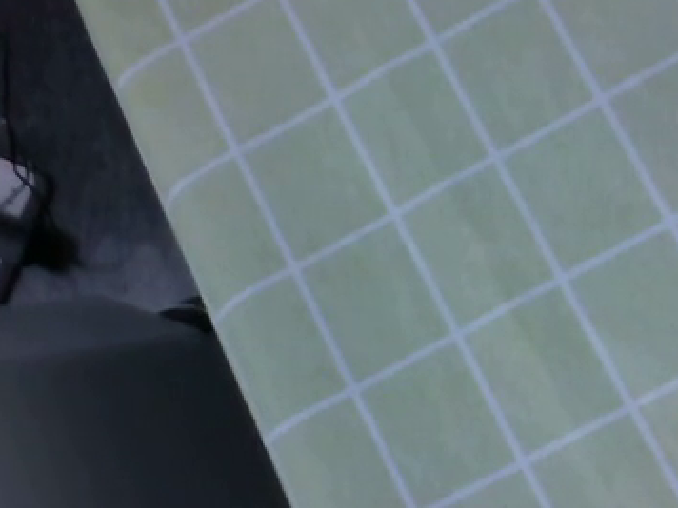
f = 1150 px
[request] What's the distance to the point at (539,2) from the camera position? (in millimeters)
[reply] 403
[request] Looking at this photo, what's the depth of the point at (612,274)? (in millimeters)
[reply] 379
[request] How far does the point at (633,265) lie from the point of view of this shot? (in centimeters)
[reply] 38
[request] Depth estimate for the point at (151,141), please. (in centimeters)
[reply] 43
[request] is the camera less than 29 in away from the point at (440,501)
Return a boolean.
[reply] true
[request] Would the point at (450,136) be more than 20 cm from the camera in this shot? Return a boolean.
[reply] true
